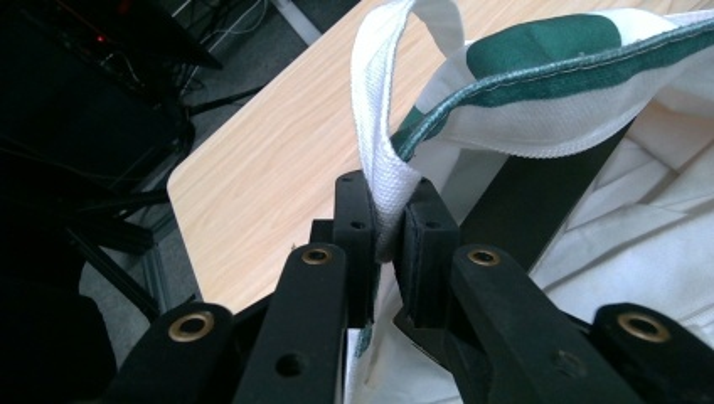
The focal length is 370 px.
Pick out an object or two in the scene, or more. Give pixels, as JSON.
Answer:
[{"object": "green-trimmed hem", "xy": [548, 93]}]

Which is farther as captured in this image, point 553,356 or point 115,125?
point 115,125

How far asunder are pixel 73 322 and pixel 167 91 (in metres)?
0.980

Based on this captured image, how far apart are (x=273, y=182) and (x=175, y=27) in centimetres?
122.8

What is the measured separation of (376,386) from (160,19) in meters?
1.520

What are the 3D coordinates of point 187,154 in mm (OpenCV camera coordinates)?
(-678, -191, 1474)

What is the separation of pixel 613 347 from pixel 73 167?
5.104 ft

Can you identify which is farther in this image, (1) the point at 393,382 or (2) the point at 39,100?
(2) the point at 39,100

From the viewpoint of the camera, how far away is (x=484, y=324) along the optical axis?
0.202 feet

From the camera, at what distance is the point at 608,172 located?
256mm

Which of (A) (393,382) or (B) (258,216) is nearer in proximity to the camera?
(A) (393,382)

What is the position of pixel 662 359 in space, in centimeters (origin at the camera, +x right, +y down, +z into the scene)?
(4.5, 2.3, 5.3)

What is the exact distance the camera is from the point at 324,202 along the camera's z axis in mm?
354

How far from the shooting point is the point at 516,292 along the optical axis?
0.214ft

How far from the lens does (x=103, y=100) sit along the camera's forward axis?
1.242m

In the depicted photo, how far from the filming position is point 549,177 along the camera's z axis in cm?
21.8

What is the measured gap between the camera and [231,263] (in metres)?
0.373

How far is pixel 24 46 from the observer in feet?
3.467
